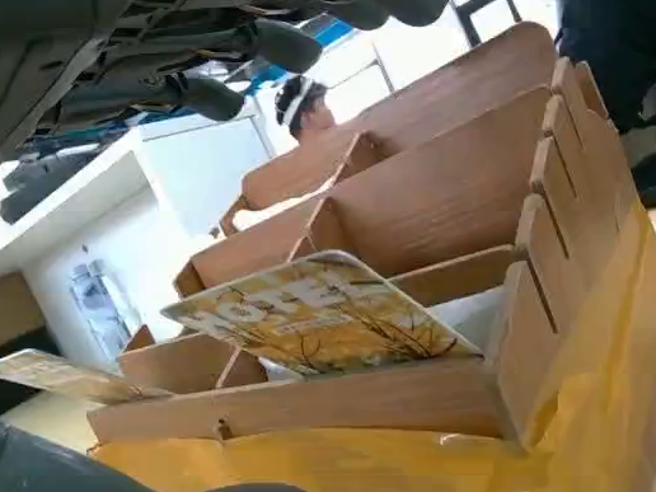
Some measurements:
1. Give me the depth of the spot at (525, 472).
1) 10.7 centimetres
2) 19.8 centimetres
1) 10.7 centimetres
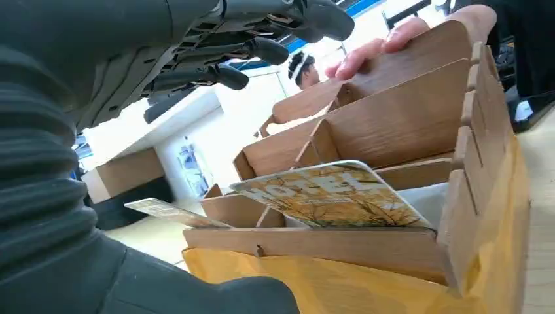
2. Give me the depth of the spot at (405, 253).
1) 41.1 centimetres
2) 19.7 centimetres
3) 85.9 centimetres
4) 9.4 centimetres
4) 9.4 centimetres
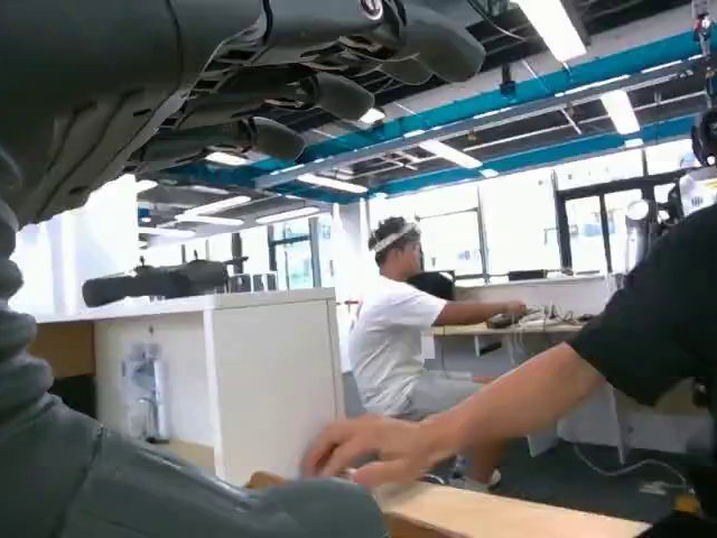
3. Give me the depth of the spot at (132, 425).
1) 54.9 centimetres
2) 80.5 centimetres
2) 80.5 centimetres
